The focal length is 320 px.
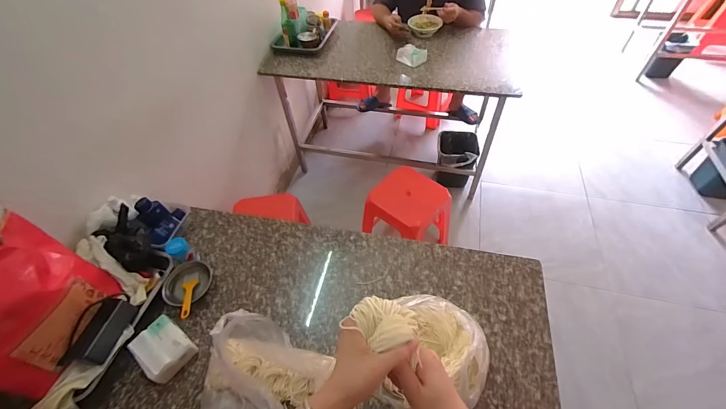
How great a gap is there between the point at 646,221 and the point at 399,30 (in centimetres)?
161.8

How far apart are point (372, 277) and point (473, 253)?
27.9cm

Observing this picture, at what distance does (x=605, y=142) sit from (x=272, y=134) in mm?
2193

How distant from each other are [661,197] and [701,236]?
265 millimetres

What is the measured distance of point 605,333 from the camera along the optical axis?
4.454 ft

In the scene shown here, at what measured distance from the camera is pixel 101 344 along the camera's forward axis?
67.3 cm

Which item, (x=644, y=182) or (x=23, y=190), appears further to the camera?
(x=644, y=182)

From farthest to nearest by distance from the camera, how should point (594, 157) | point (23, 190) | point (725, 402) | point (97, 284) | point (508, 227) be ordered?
point (594, 157), point (508, 227), point (725, 402), point (97, 284), point (23, 190)

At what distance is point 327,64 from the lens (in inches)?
58.59

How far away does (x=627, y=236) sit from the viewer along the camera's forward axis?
5.425 ft

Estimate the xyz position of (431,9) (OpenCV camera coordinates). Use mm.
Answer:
(343, -977, 1607)

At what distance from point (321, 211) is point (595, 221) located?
155.9 cm

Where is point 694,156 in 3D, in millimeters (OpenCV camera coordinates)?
(1940, -279, 1870)

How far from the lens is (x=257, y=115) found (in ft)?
5.15

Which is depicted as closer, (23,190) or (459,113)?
(23,190)

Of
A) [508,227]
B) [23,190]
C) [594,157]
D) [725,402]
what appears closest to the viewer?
[23,190]

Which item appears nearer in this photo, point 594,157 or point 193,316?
point 193,316

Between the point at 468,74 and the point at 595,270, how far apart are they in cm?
115.9

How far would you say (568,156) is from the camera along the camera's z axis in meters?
2.11

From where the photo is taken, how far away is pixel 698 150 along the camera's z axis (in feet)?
6.03

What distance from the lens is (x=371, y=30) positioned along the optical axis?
168.3 centimetres

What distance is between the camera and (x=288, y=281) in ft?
2.74

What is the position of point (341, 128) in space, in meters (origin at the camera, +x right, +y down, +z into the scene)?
(-0.158, -0.555, 2.343)
